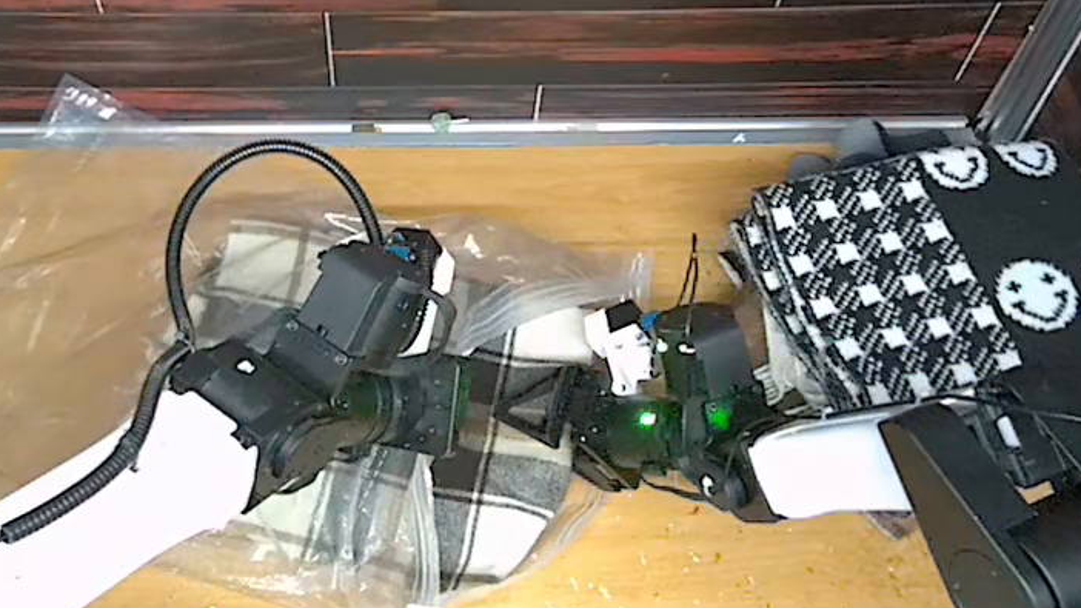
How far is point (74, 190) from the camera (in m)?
1.18
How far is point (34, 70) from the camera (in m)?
1.20
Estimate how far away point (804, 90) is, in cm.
122.4
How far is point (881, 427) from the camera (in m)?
0.58
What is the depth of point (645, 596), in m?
0.91
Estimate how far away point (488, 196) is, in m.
1.16
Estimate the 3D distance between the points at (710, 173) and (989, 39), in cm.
31.4
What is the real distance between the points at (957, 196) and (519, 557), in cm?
48.3
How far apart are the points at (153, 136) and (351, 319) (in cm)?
65.1
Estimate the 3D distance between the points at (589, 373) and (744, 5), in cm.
44.9
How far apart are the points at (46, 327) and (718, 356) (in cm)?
60.4
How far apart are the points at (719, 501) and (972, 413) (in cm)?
21.6
